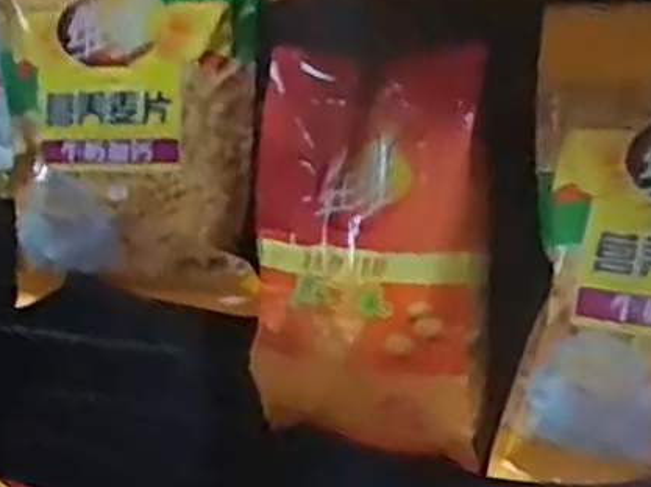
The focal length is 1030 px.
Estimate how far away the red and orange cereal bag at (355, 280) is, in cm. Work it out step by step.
Endpoints: (407, 54), (397, 450)
Physical span ≈ 35.2 cm
Apparent span = √((407 - 397)² + (450 - 54)²) = 396 px
Depth = focal length × physical span / apparent span = 1030 × 35.2 / 396 = 91.6 cm
